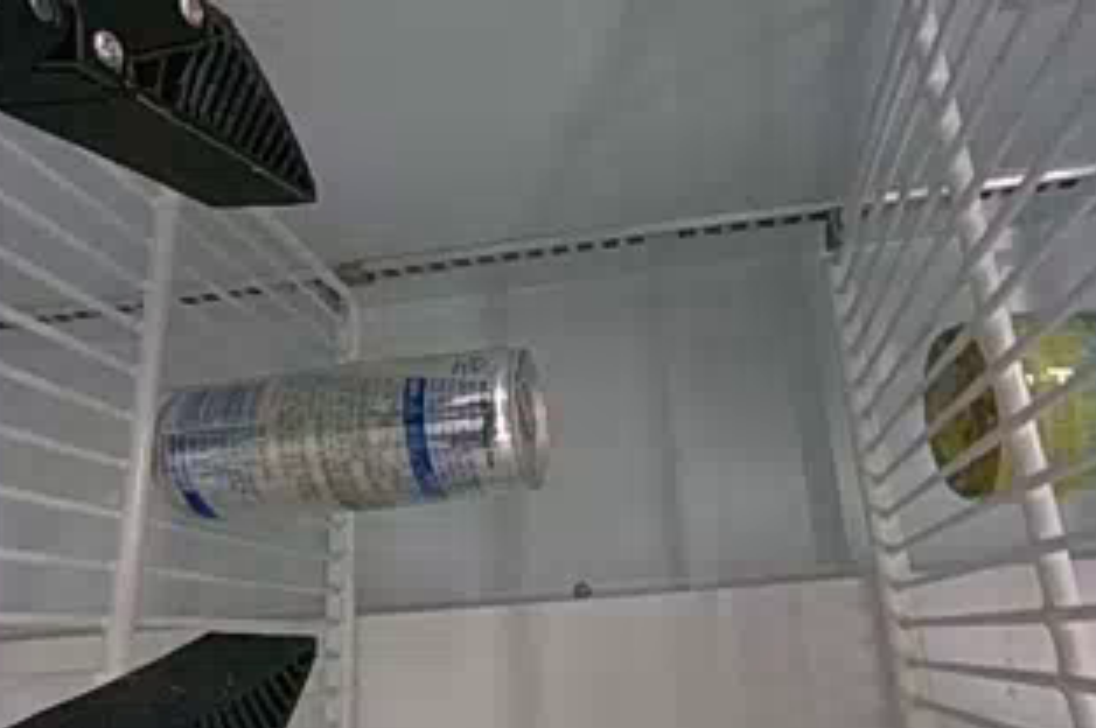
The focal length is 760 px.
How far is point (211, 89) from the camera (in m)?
0.14
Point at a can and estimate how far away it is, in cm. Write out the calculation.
Location: (369, 435)
Edge pixels: (342, 367), (357, 510)
Size in pixels = sqrt((357 - 342)^2 + (510 - 367)^2) = 144 px
Real size ≈ 5.0 cm
Depth = focal length * real size / size in pixels = 760 * 5.0 / 144 = 26.4 cm
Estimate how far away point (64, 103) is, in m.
0.12
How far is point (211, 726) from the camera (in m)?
0.13
